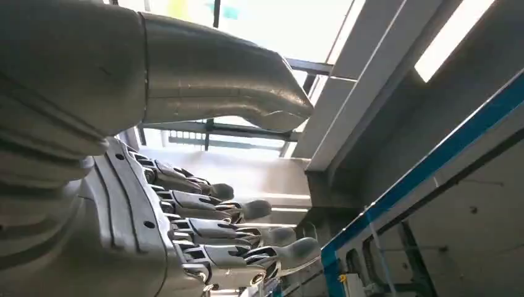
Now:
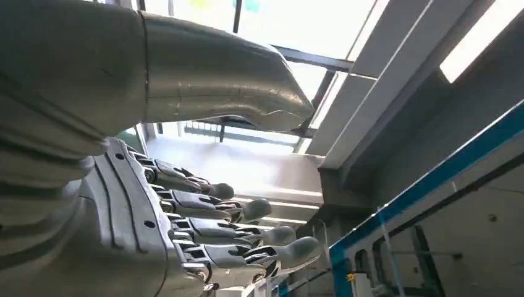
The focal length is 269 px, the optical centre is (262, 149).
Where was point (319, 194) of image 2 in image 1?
[307, 197]
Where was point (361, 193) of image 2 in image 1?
[348, 194]
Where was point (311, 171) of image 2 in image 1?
[298, 174]
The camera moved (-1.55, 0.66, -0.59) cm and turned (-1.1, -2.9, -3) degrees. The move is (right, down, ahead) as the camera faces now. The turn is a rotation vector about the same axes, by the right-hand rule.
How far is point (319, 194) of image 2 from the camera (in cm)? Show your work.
Same point in image 1: (307, 197)
Lens distortion: small
Corrected for the turn = (307, 197) rotated by (1.1, 2.9, 3) degrees = (318, 195)
Disparity in x = 318 - 319 = -1 px, too small to triangulate
Estimated depth ≈ 577.7 cm
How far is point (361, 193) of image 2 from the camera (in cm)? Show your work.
Same point in image 1: (348, 194)
Lens distortion: small
Corrected for the turn = (348, 194) rotated by (1.1, 2.9, 3) degrees = (361, 194)
Disparity in y = 194 - 193 = 1 px, too small to triangulate
Estimated depth ≈ 588.3 cm
